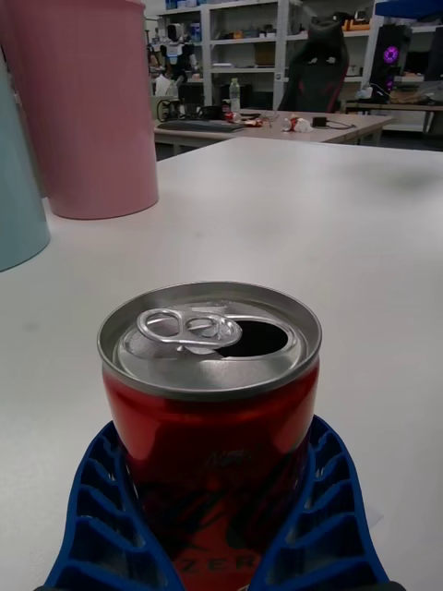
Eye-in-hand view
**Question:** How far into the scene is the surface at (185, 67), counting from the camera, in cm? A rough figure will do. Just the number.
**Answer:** 527

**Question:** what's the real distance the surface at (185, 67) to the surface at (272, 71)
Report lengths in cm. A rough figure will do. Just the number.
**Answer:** 189

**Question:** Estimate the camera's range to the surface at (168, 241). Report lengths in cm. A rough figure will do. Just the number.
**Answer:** 39

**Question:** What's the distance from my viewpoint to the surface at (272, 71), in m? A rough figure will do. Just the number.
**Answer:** 6.33

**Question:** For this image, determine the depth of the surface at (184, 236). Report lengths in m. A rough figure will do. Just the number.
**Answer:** 0.40

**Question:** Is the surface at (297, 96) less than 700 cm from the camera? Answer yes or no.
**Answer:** yes

